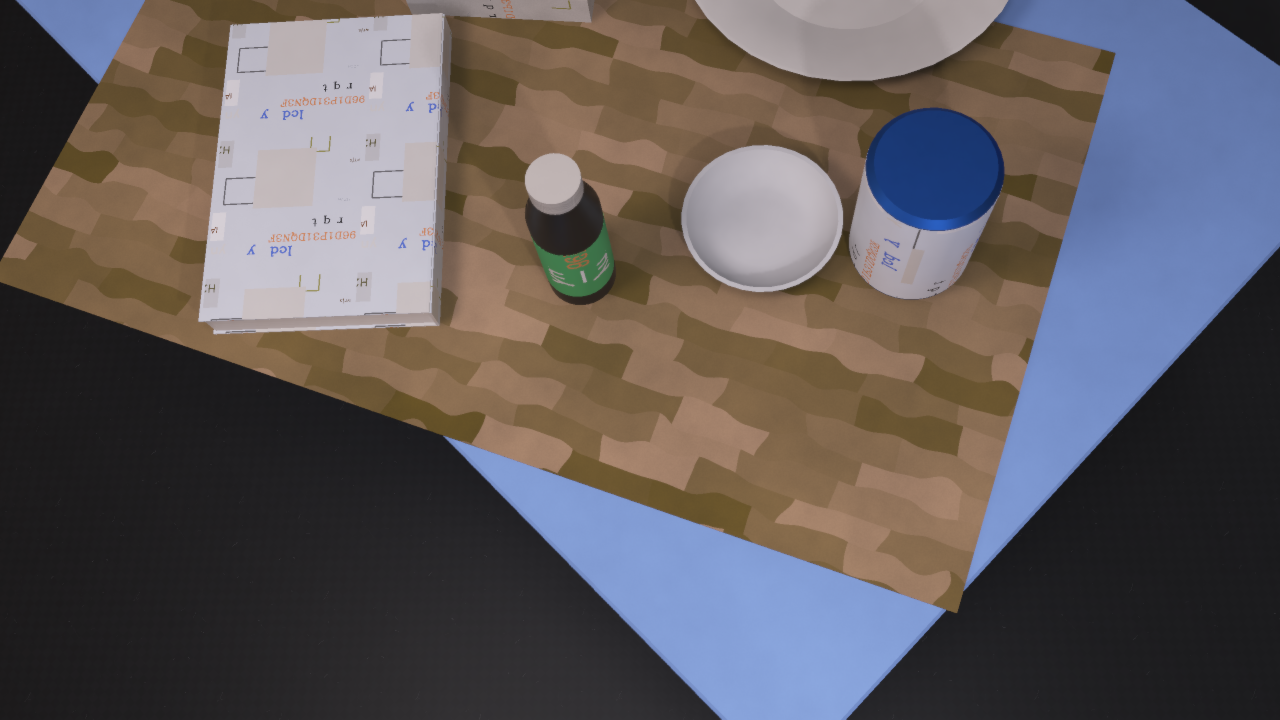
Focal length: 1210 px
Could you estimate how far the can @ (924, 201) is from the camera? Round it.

Roughly 65 cm.

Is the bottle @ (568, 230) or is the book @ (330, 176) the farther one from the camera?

The book.

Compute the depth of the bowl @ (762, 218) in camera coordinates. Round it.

Roughly 76 cm from the viewpoint.

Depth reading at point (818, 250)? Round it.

It's 75 cm away.

